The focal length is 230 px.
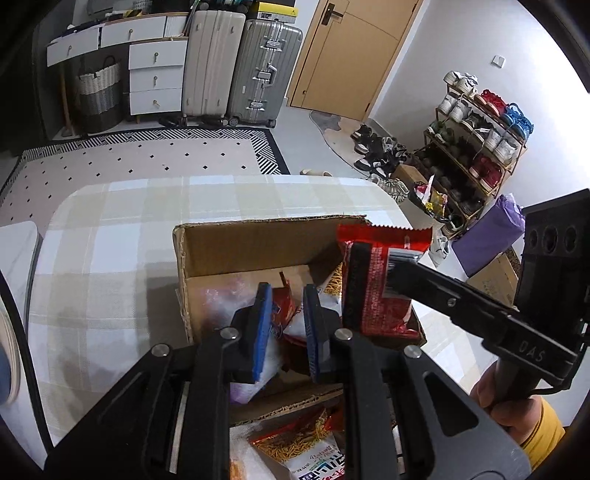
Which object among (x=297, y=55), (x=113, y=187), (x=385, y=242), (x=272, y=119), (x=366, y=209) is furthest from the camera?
(x=272, y=119)

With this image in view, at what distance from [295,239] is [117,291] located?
0.258 m

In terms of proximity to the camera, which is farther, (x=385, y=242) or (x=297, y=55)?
(x=297, y=55)

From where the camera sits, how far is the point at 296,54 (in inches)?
47.64

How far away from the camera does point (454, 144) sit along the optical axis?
140.6cm

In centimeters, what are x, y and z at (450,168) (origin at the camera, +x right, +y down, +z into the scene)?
(136.5, -55.0, 152.4)

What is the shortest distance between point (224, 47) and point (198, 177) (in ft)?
4.296

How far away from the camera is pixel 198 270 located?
25.6 cm

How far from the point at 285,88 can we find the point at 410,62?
1.706 metres

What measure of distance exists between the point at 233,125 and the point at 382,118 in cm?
189.6

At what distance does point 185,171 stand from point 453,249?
1.993 metres

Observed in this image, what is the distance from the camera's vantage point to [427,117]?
178.7cm

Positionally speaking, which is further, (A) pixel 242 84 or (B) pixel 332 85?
(B) pixel 332 85

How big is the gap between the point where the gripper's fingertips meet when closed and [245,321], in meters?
0.050

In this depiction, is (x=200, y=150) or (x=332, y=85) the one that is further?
(x=332, y=85)

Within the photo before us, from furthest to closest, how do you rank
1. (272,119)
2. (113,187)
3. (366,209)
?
(272,119), (366,209), (113,187)

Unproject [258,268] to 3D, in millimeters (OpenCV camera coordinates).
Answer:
(-40, 46, 289)

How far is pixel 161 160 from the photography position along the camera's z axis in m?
1.152

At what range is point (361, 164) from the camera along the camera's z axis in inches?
67.76

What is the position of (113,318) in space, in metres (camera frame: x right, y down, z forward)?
(-0.234, 0.113, 0.217)

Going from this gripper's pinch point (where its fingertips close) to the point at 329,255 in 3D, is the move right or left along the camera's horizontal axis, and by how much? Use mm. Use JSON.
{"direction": "right", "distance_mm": 54}

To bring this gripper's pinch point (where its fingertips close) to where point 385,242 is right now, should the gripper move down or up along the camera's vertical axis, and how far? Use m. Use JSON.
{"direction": "up", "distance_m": 0.028}

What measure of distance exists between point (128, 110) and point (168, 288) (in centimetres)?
179.6

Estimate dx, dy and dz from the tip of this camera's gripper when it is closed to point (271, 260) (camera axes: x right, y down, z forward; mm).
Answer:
(-23, 0, 152)

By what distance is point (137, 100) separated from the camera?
114.4 cm

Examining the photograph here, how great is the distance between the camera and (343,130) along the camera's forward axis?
2.133 m

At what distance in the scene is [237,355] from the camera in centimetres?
6.8
